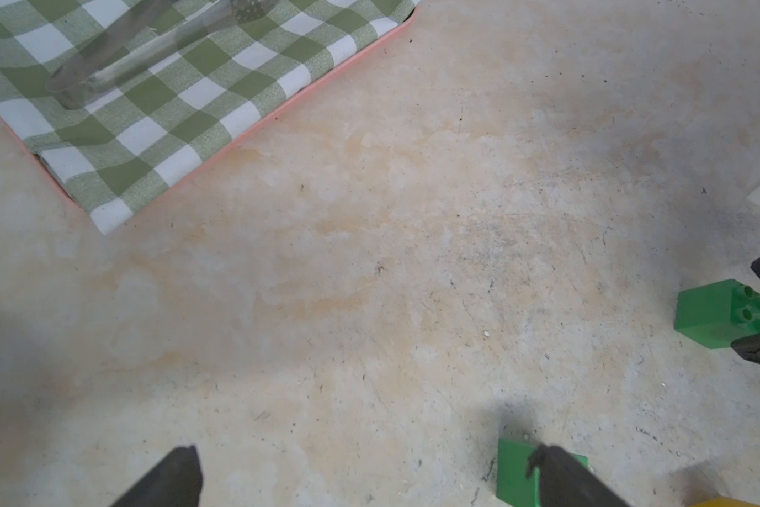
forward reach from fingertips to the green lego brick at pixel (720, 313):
14 centimeters
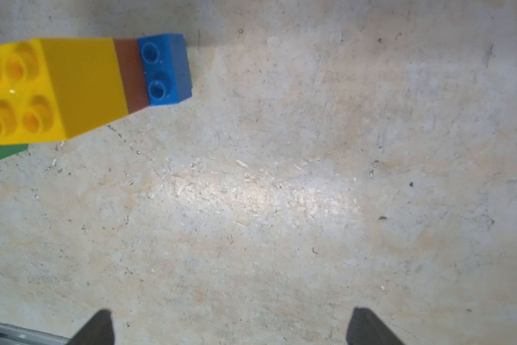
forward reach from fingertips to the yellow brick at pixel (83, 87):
5 centimeters
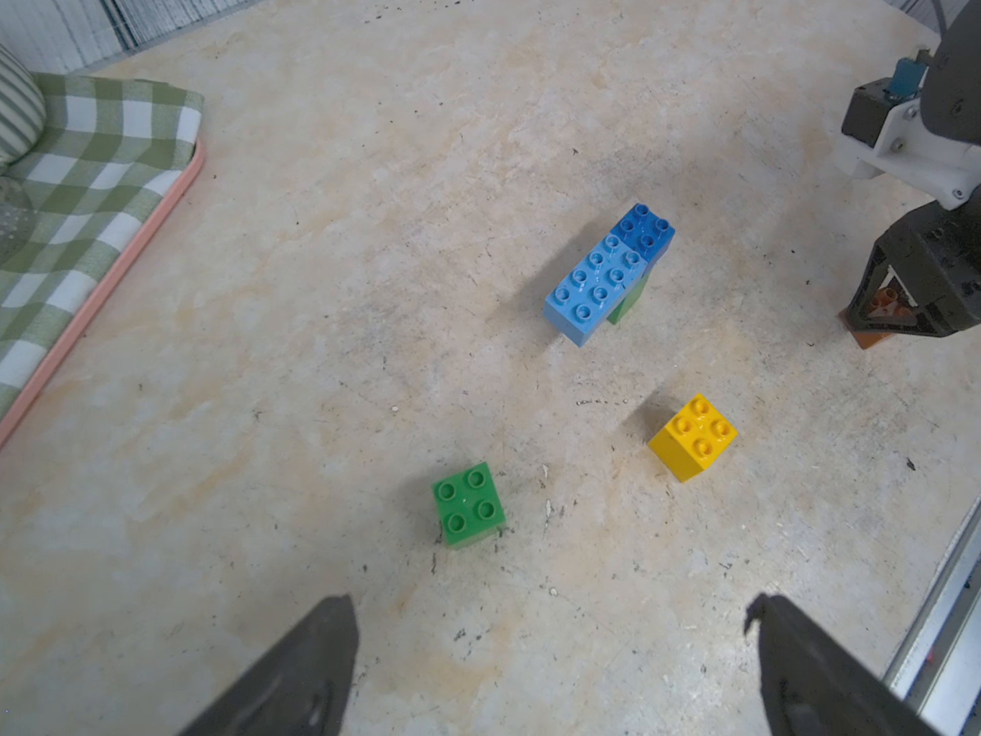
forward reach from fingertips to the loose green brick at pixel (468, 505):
12 centimeters
